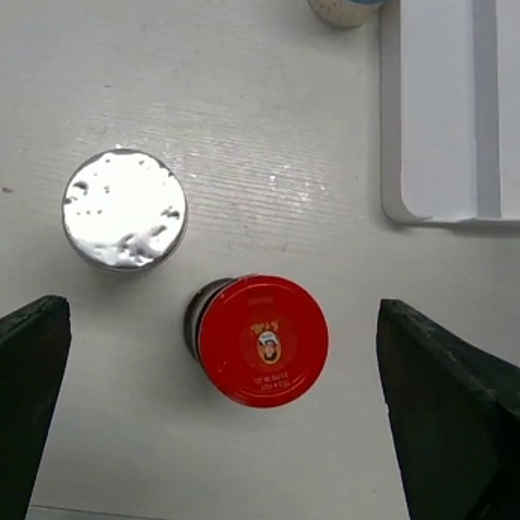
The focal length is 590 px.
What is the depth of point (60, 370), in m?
0.146
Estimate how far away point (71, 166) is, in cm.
41.4
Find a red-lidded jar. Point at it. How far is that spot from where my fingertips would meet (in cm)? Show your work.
Where the fingertips would meet: at (220, 311), depth ≈ 14.9 cm
Red-lidded jar: at (257, 335), depth ≈ 29.3 cm
Ahead = object depth - fingertip depth = 29.3 - 14.9 = 14.4 cm
Right of the fingertips ≈ 1.3 cm
Down from the fingertips ≈ 2.8 cm
Total distance = √(ahead² + right² + down²) = √(14.4² + 1.3² + 2.8²) = 14.7 cm
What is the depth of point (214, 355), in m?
0.288
